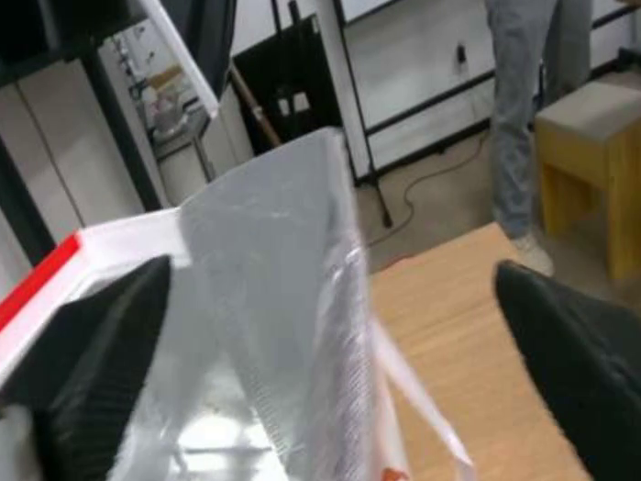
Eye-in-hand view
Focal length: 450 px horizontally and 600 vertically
Looking from the camera, how much further away is the spot at (459, 103) than the spot at (37, 239)? Use a full sentence. Answer: Behind the spot at (37, 239), at a greater camera distance, sits the spot at (459, 103), by 1.89 m.
Determine the distance from the spot at (512, 133) to the wooden stool at pixel (609, 164). Use a full sentence. Answer: A string stretched from the spot at (512, 133) to the wooden stool at pixel (609, 164) would measure 0.32 m.
In this image, which is closer: the spot at (98, 101) or the spot at (634, 271)? Use a full sentence. Answer: Of the spot at (98, 101) and the spot at (634, 271), the shallower in depth is the spot at (98, 101).
Is the gap between the camera and the wooden stool at pixel (609, 164) smaller than 2.3 m? Answer yes or no. Answer: Yes
How far away does the spot at (512, 133) sit from the point where this was shot? Use a full sentence. Answer: Seen from the camera, the spot at (512, 133) lies at a depth of 1.66 m.
Please tell me the depth of the spot at (576, 130) as seen from the camera. Use a full sentence. Answer: The spot at (576, 130) is at a depth of 1.53 m.
Depth estimate for the spot at (89, 10), please. Use a full sentence. Answer: Along the camera's viewing axis, the spot at (89, 10) is 1.06 m out.
